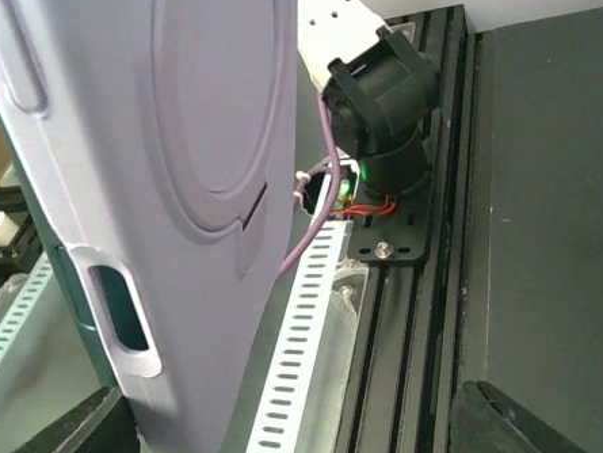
(1) Find the distance between the point at (526, 379) and the point at (31, 388). I need it in cm. Tell me briefly.
Solution: 46.9 centimetres or so.
(2) So how far away from us is the point at (306, 12) in this picture? I need it in cm. Tell me briefly.
Solution: Looks like 41.4 centimetres.
(3) Report the depth value at the point at (31, 388). I need it in cm. Tell me briefly.
Solution: Depth: 53.6 centimetres.
(4) What is the depth value of the point at (144, 243)? I need it in cm. Tell me briefly.
Solution: 6.6 centimetres.
(5) Of the point at (526, 379) and the point at (122, 251), which one is farther from the camera? Answer in a sentence.
Solution: The more distant is the point at (526, 379).
(6) Is the point at (184, 342) less than 4 centimetres out from the lens? Yes or no?
Solution: No.
(7) What's the camera's distance to the point at (29, 175)? I need it in cm. Tell me briefly.
Solution: About 6.0 centimetres.
